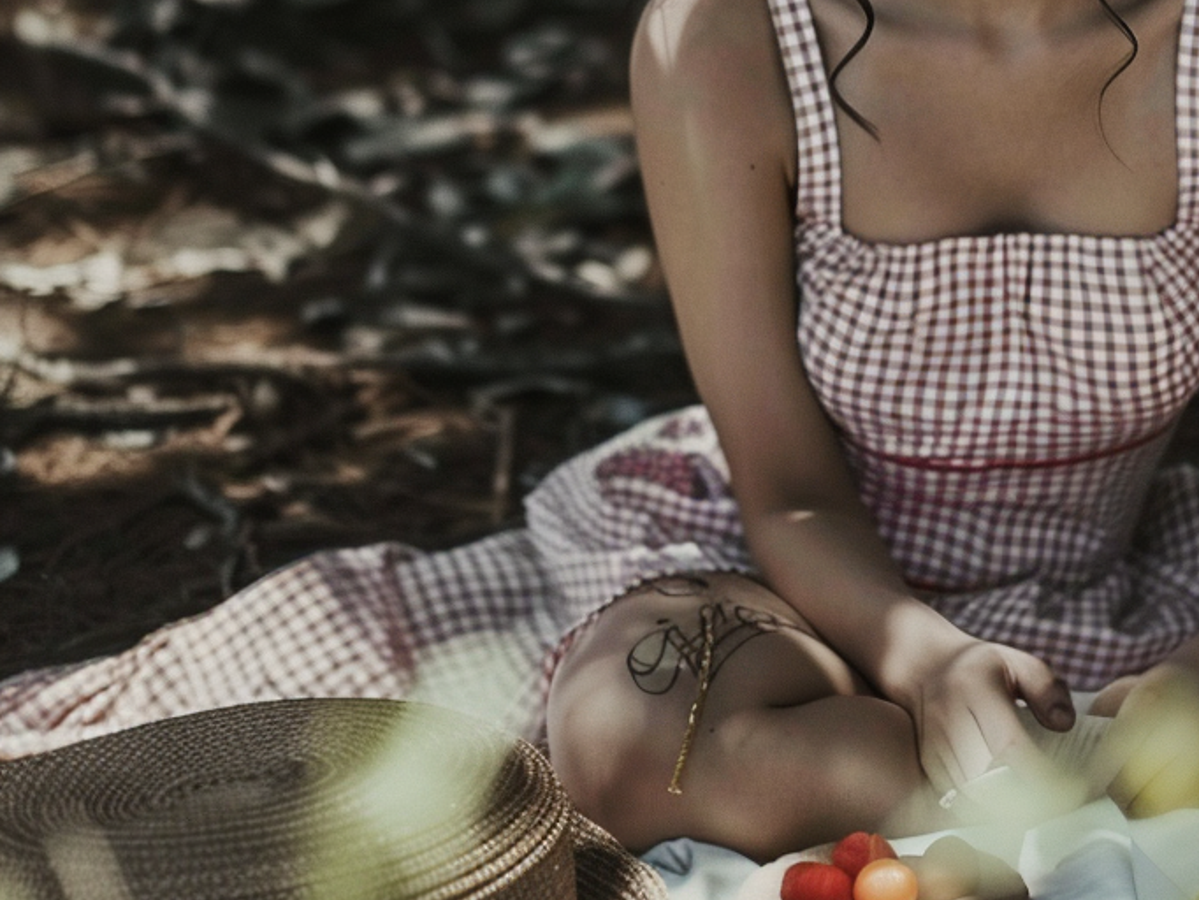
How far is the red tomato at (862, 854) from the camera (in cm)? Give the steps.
Endpoints: (834, 866), (883, 837)
True span ≈ 5.3 cm
Span in the image = √((883 - 834)² + (866 - 837)²) = 57 px
Focal length ≈ 2670 px
Depth = focal length × true span / span in the image = 2670 × 5.3 / 57 = 248.3 cm
